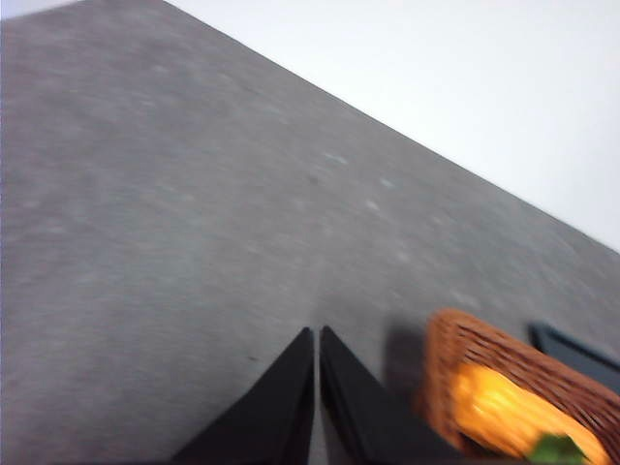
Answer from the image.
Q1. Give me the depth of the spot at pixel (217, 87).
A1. 55.3 centimetres

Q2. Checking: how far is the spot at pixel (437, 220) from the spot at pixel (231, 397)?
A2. 38.9 centimetres

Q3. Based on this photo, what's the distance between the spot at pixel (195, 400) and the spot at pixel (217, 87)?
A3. 41.2 centimetres

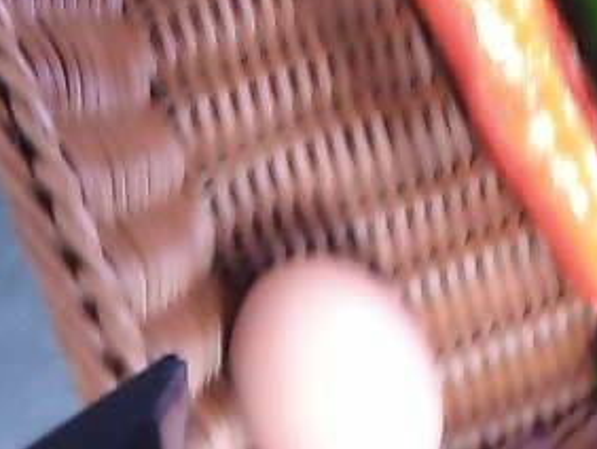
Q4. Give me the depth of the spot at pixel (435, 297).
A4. 24.3 centimetres

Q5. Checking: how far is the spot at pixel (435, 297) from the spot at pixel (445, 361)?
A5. 1.6 centimetres

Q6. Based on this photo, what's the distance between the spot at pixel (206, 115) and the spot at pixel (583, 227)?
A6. 9.6 centimetres

